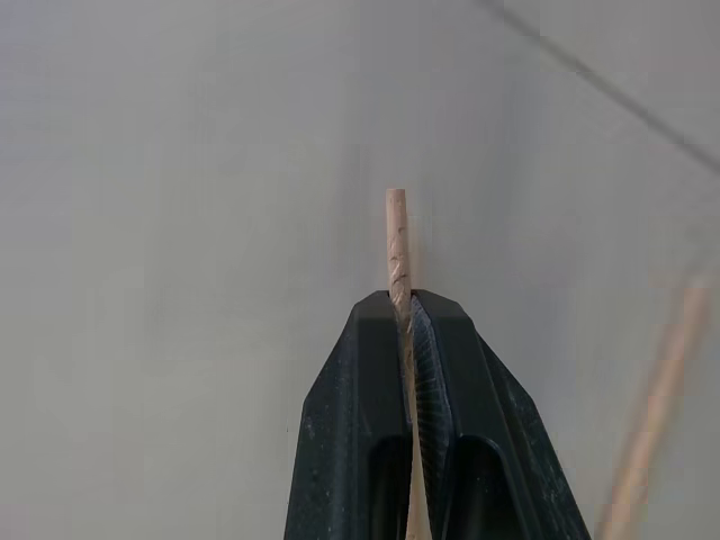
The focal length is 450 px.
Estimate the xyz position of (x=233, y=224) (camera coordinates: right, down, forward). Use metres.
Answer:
(-0.034, -0.012, 0.118)

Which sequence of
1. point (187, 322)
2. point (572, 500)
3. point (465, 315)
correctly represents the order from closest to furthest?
point (572, 500) < point (465, 315) < point (187, 322)

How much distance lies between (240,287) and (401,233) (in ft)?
0.15

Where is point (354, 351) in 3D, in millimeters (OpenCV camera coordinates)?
(-1, 13, 71)

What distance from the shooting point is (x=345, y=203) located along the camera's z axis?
0.12 metres

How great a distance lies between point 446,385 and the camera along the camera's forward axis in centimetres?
6.6

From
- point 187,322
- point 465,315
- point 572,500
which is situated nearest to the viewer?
point 572,500

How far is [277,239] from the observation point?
0.394 feet

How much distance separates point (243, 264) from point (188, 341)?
0.02 meters

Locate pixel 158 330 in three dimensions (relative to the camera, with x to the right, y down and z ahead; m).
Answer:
(-0.052, 0.015, 0.114)

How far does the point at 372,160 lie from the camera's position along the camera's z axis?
0.13m

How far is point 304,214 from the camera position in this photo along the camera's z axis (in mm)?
122

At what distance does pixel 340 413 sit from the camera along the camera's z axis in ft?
0.21

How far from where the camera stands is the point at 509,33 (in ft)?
0.46

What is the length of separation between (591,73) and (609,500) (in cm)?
14.4

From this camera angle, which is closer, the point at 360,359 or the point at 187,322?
the point at 360,359

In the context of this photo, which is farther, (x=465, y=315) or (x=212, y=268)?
(x=212, y=268)

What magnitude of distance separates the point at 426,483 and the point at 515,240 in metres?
0.09

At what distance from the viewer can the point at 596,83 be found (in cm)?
15.2

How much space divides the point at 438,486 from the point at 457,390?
15 millimetres

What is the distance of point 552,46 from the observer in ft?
0.48

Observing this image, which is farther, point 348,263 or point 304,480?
point 348,263

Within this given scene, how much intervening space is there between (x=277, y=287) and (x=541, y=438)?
3.04 inches
